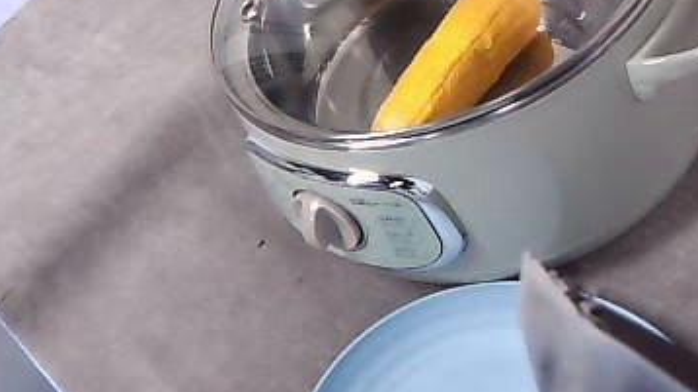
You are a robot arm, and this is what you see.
Query: Is the yellow corn at (461, 55) beyond where the jaws end up after a 200 millimeters advance along their pointing direction?
Result: Yes
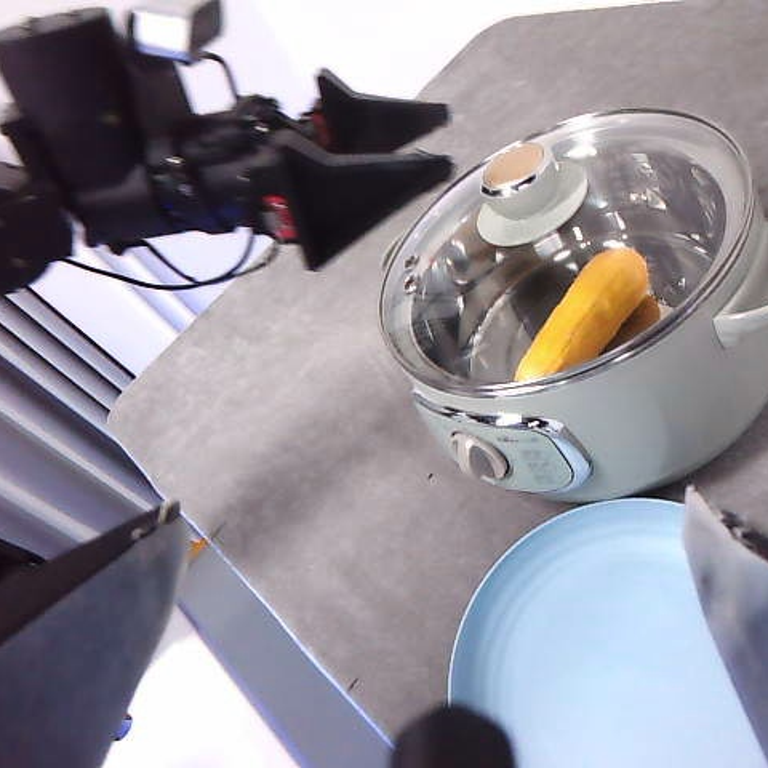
Query: Is the corn at (584, 312) beyond where the jaws end up after a 700 millimeters advance along their pointing direction?
Result: No
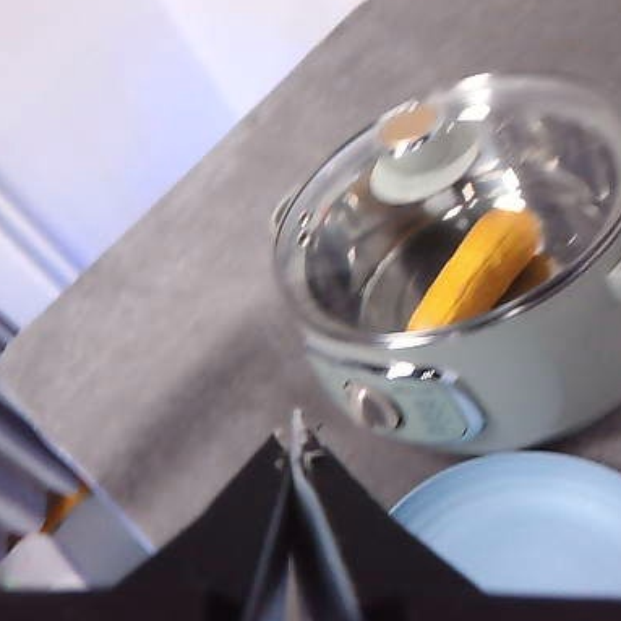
Query: Is the corn at (475, 266) beyond where the jaws end up after a 800 millimeters advance along their pointing direction?
Result: No
